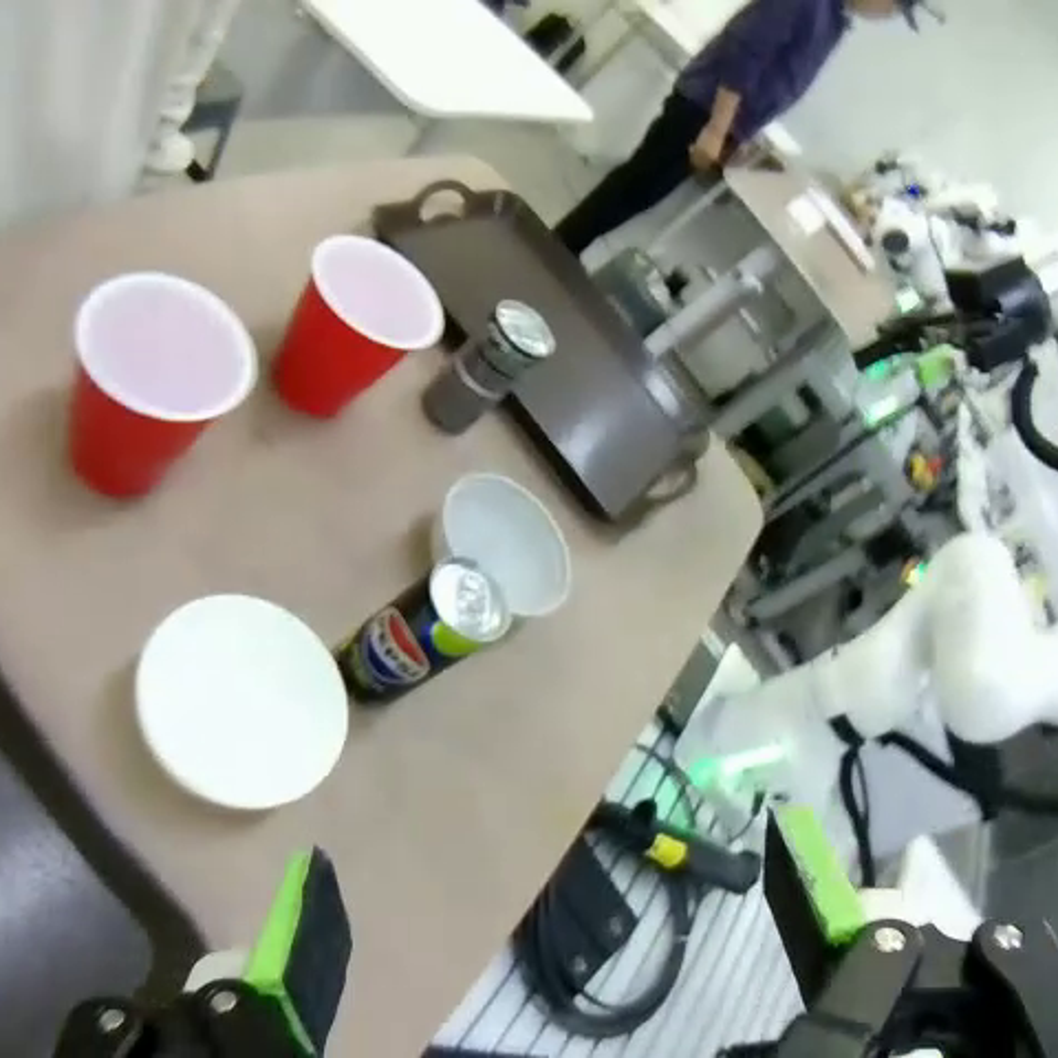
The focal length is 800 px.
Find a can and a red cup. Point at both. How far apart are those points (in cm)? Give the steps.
Can: pixel (452, 611), depth ≈ 41.3 cm
Red cup: pixel (369, 307), depth ≈ 51.5 cm
Gap in the image plane ≈ 20.4 cm
Depth gap = 51.5 − 41.3 = 10.2 cm
Distance = √(gap in the image plane² + depth gap²) = √(20.4² + 10.2²) = 22.8 cm
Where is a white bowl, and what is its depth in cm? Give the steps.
Pixel: (492, 523)
Edges: (446, 498), (570, 590)
Span in pixels = √((570 − 446)² + (590 − 498)²) = 154 px
True span ≈ 11.3 cm
Depth = focal length × true span / span in pixels = 800 × 11.3 / 154 = 58.7 cm
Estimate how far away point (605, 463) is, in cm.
77.7
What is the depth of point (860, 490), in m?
2.59
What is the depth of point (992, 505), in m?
2.19
